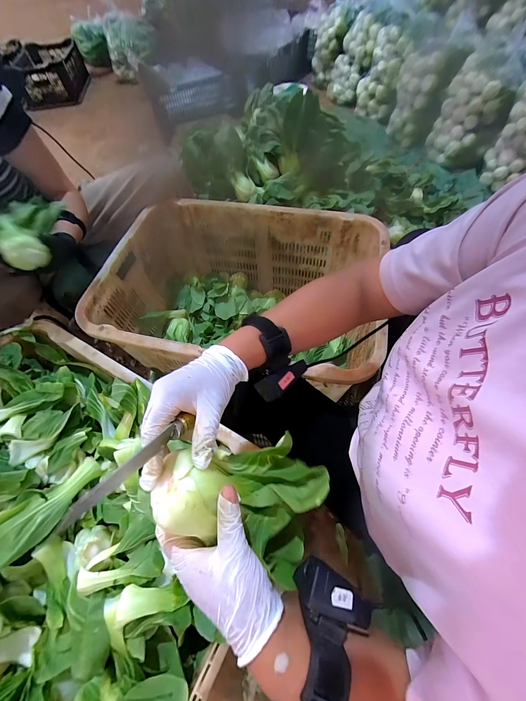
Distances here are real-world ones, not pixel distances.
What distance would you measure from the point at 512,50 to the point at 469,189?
50.0 centimetres

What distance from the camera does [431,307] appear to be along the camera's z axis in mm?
288

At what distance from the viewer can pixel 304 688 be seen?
19.6cm

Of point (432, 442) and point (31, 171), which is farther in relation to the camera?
point (31, 171)

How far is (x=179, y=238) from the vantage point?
860mm

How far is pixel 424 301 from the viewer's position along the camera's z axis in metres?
0.299

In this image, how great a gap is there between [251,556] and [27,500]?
0.396 m

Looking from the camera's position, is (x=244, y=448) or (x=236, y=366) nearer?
(x=236, y=366)

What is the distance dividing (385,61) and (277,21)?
0.946 meters

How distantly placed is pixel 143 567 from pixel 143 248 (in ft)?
2.446

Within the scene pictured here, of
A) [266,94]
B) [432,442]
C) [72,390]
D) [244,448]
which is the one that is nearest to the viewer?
[432,442]

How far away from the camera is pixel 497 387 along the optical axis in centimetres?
18.8

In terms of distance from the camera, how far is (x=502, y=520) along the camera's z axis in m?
0.153

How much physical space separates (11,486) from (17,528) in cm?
6.8

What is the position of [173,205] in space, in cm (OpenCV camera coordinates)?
(-25.9, -41.8, 77.3)

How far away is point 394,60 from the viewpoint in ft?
4.565

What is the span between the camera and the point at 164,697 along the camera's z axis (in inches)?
11.98

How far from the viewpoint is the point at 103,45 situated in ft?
6.036

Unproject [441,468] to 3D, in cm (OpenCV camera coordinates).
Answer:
(13.3, 8.8, 19.9)

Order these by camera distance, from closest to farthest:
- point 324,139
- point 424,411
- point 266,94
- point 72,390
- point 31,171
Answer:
1. point 424,411
2. point 72,390
3. point 31,171
4. point 324,139
5. point 266,94

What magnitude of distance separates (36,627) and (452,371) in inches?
24.00

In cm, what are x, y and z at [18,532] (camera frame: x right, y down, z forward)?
(-34.8, 25.9, 37.8)

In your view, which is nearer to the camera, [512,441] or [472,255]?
[512,441]
